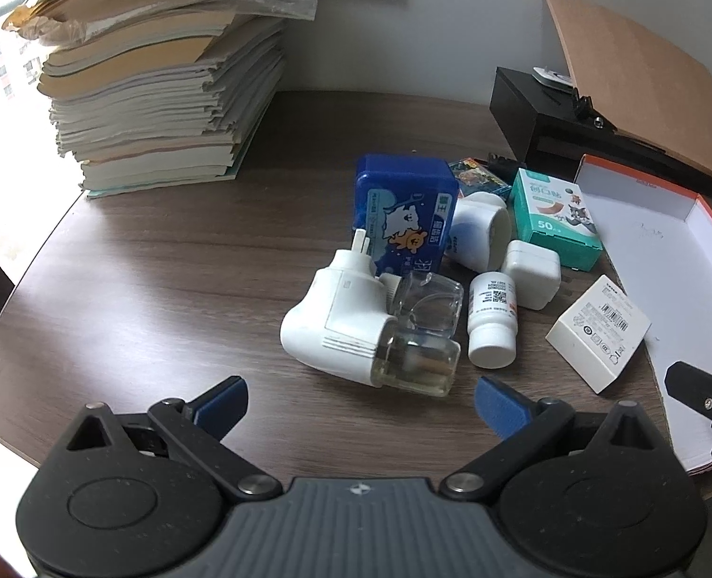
How far away does pixel x=347, y=27 sit from the point where this was shot?
A: 0.43 m
B: 0.70 m
A
How far away does pixel x=218, y=554 sit from the point where this was shot?
A: 0.08 m
B: 0.02 m
C: 0.16 m
D: 0.04 m
D
How far away does pixel x=540, y=437 sit from the point where this was shot?
A: 0.07 m
B: 0.12 m
C: 0.04 m
A
How far away does pixel x=102, y=285 sit from the point where this was shot?
A: 0.87 m
B: 0.47 m
C: 0.25 m
C
How far away does pixel x=451, y=123 sit from the point where this was shot?
A: 0.30 m
B: 0.63 m
C: 0.43 m
D: 0.91 m
C
